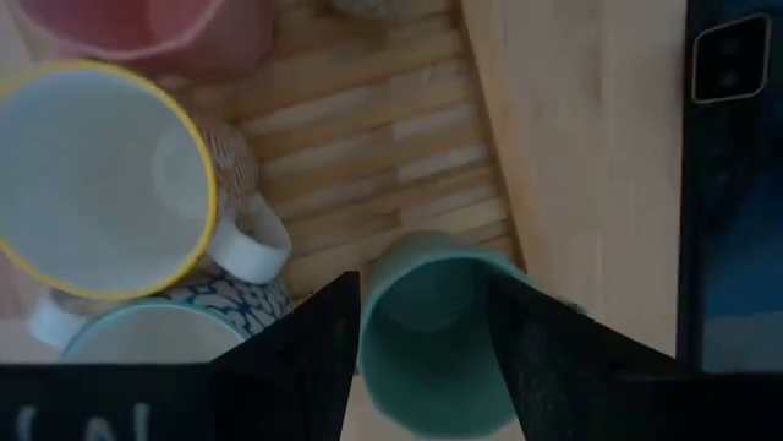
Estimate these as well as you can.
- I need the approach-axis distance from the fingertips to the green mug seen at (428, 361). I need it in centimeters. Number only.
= 9.7
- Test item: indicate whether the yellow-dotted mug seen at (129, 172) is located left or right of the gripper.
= left
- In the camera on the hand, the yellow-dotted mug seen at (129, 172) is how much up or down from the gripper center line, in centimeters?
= up by 1.0
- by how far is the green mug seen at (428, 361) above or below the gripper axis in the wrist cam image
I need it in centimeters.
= down by 10.2
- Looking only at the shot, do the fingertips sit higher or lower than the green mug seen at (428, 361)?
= Higher
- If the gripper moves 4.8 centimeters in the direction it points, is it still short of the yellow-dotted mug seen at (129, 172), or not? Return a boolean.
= True
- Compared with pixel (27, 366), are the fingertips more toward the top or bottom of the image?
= Top
